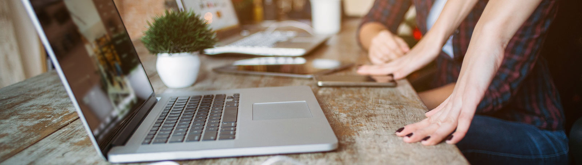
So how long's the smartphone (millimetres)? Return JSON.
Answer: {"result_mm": 141}
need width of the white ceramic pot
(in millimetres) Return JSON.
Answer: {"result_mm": 73}
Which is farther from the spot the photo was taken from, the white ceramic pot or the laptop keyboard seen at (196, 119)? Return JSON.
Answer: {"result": "white ceramic pot"}
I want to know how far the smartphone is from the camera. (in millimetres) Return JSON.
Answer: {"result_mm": 672}
